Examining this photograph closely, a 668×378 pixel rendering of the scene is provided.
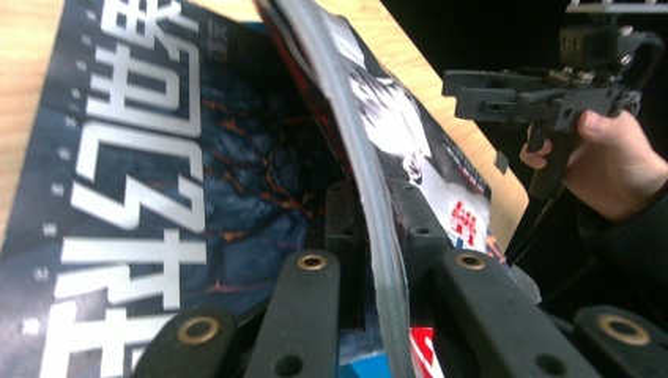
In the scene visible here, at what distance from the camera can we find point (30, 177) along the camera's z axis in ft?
0.327

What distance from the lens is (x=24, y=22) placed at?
0.590 feet

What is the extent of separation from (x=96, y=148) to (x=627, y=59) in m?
0.337

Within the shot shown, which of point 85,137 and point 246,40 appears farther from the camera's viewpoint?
point 246,40

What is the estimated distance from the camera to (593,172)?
0.974 ft

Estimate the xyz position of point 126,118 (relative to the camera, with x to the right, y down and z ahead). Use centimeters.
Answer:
(-7.8, -2.6, 12.7)

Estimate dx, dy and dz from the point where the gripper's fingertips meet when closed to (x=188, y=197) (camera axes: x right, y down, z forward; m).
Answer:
(-0.064, -0.004, 0.013)

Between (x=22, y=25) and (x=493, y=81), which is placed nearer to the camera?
(x=22, y=25)

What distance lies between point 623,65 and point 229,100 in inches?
11.16

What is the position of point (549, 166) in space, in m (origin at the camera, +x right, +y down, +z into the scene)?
(0.191, -0.020, 0.303)

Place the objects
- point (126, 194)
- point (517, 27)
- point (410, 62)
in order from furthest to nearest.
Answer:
point (517, 27), point (410, 62), point (126, 194)

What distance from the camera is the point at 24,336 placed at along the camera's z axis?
0.083 m

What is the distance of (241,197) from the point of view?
0.459 feet

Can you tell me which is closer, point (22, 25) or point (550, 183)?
point (22, 25)

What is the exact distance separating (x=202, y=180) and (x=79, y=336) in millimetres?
63

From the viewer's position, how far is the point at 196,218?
12.4 centimetres

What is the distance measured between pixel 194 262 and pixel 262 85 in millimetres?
105

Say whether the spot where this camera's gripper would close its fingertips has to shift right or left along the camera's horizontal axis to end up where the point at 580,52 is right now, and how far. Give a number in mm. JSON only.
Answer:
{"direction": "right", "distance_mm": 185}

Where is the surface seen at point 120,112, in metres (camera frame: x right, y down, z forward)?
(-0.080, -0.029, 0.127)

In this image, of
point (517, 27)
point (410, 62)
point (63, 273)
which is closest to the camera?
point (63, 273)

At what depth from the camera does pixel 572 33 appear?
0.274 meters

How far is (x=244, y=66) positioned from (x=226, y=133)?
50 mm

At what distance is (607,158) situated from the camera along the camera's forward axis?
0.281 m

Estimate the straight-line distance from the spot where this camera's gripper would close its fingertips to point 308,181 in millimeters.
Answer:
58

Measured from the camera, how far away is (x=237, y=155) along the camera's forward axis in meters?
0.150

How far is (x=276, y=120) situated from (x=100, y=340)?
0.390 ft

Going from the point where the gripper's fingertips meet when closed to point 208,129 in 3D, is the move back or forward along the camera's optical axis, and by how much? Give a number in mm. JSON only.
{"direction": "forward", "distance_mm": 34}
